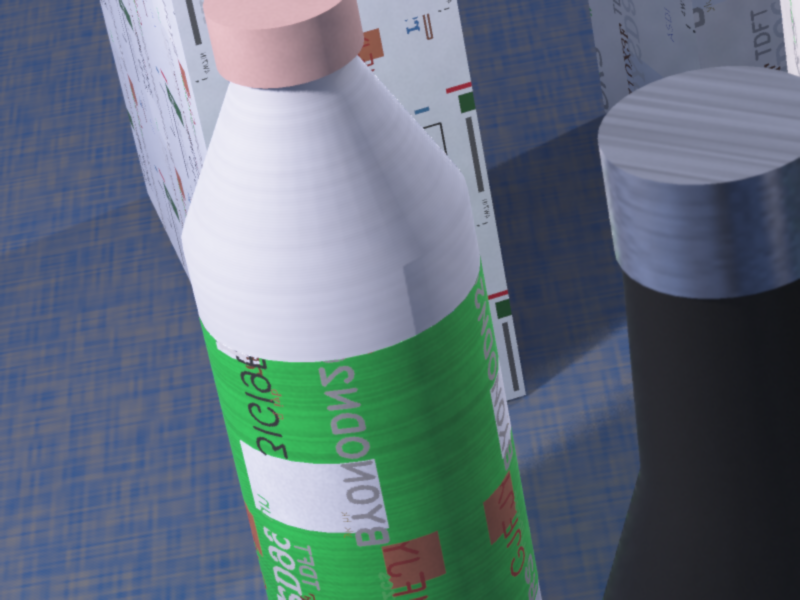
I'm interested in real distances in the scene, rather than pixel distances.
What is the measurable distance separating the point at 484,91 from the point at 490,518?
281 millimetres

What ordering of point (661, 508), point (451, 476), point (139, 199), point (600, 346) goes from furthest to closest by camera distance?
point (139, 199) > point (600, 346) > point (451, 476) > point (661, 508)

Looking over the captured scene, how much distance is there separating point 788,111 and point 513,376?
0.364 m

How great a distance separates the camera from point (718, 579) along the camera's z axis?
39.0 cm

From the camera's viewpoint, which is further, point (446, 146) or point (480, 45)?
point (480, 45)

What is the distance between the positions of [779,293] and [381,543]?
247 mm

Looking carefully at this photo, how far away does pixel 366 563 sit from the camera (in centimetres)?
60.9

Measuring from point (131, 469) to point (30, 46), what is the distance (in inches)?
10.05

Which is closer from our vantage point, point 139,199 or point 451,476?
point 451,476

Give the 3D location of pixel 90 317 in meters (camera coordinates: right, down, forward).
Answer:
(-0.086, 0.005, 0.804)

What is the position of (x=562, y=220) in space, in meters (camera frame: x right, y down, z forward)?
(0.045, -0.022, 0.805)

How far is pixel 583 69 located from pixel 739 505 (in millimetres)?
501

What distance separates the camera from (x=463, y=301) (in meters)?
0.592

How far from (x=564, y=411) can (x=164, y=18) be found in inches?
5.64

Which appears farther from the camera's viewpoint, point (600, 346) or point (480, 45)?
point (480, 45)

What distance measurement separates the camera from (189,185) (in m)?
0.736

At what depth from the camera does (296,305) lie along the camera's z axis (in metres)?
0.575

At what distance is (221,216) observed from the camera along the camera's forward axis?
0.580m

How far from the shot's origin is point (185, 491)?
726 millimetres

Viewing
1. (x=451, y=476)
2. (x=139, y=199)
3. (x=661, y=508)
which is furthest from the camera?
(x=139, y=199)

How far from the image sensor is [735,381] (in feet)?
1.231

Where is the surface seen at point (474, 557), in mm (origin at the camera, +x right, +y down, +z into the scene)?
(16, 55, 616)

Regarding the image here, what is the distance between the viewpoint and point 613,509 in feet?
2.265
